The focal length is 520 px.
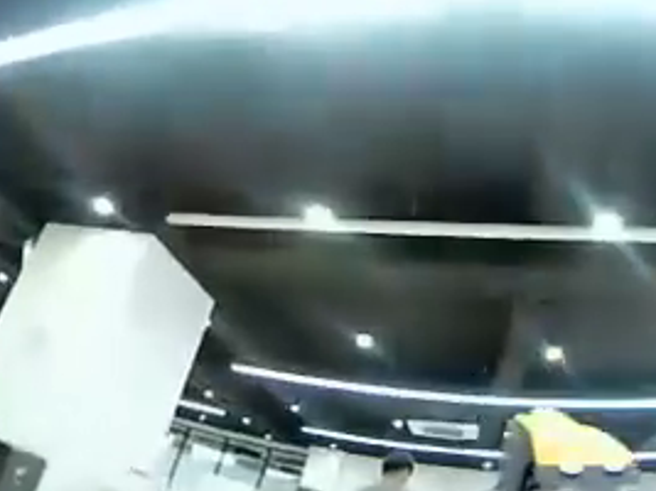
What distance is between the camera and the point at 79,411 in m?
2.699

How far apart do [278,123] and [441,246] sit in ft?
4.569

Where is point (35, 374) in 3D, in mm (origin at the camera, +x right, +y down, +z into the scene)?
(-1794, 885, 2841)

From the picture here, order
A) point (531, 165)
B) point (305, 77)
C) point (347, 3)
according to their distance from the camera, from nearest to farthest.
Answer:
point (347, 3)
point (305, 77)
point (531, 165)

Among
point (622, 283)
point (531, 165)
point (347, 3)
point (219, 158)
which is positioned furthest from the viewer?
point (622, 283)

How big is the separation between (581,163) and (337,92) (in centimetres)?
140.9

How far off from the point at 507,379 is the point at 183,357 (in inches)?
124.85

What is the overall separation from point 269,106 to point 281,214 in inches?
35.50

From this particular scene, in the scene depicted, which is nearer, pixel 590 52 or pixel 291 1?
pixel 291 1

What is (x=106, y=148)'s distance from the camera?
3031mm

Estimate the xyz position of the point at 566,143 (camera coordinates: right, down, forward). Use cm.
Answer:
(129.2, -48.7, 252.1)

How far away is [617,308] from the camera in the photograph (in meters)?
3.688

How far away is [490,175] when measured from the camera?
2.813 metres

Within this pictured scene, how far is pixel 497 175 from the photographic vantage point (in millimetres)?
2799

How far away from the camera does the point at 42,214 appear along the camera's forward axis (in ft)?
12.378

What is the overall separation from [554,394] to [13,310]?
16.847ft

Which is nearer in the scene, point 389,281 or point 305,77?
point 305,77

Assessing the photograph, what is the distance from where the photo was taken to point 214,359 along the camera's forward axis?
548.9cm

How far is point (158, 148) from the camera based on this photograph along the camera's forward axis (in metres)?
2.976

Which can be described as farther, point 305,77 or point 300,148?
point 300,148

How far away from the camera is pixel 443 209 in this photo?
10.322 feet

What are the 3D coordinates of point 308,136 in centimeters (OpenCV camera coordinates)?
(-10.0, -58.9, 276.0)

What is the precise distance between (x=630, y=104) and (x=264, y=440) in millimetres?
4897
